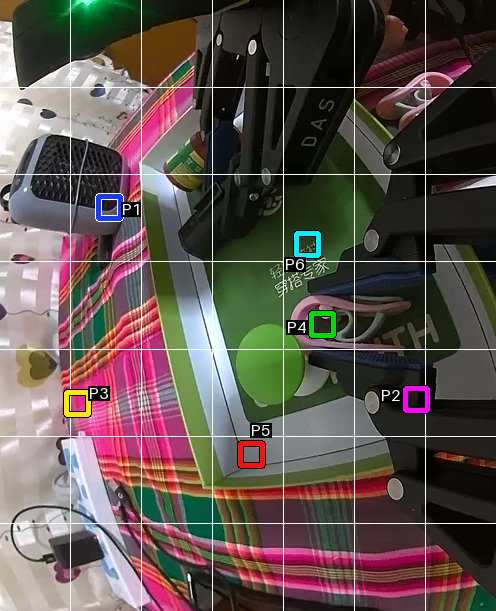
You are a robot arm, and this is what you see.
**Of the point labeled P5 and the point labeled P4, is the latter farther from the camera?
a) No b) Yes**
a

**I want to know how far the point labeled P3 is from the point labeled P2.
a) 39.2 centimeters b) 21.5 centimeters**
a

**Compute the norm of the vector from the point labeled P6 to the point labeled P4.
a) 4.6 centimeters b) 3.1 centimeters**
a

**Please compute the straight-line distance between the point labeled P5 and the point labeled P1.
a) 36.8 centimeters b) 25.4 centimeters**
b

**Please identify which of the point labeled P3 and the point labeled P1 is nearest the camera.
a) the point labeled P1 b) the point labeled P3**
a

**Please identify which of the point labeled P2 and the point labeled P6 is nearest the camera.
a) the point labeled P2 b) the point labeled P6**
a

